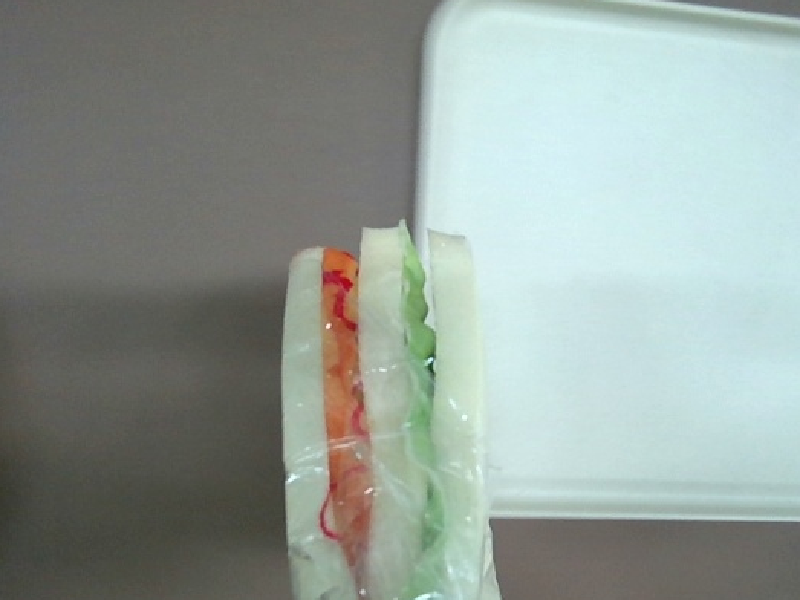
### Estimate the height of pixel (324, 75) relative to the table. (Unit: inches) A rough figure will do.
0 inches

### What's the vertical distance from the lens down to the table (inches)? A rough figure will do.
12 inches

